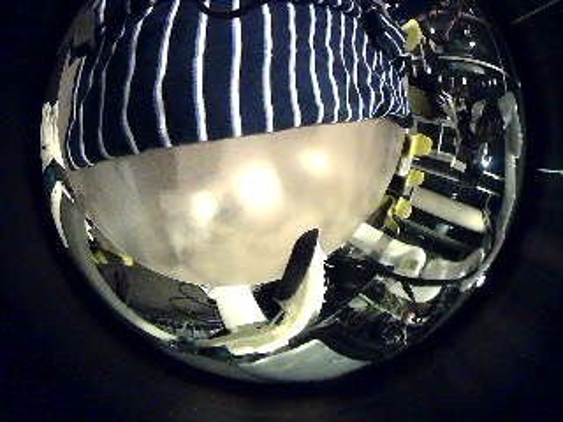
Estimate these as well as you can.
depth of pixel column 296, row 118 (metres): 0.128
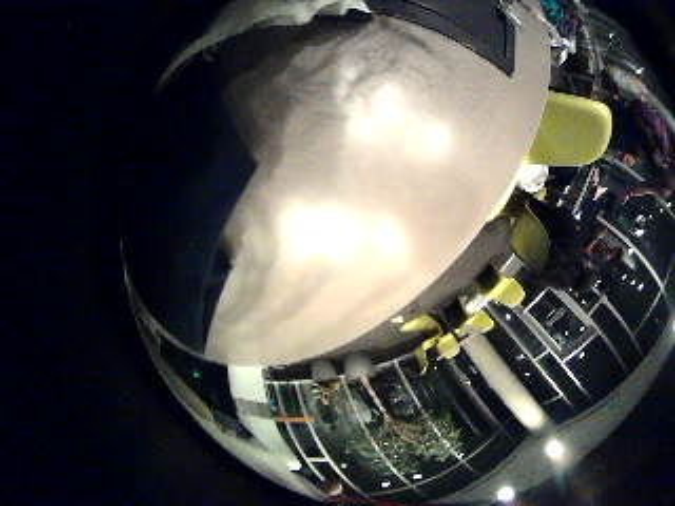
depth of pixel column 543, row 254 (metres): 0.821
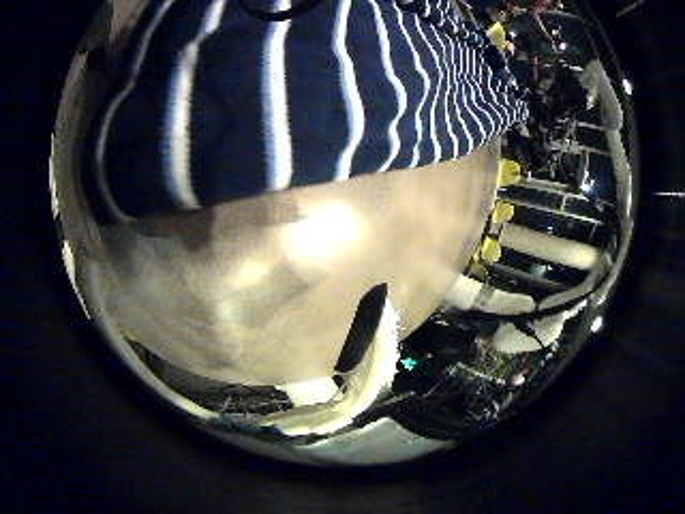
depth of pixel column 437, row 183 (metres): 0.137
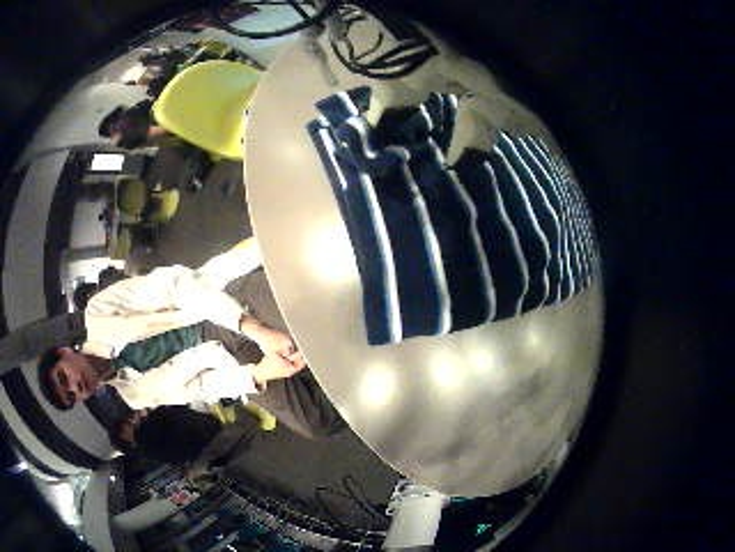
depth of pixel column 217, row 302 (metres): 0.426
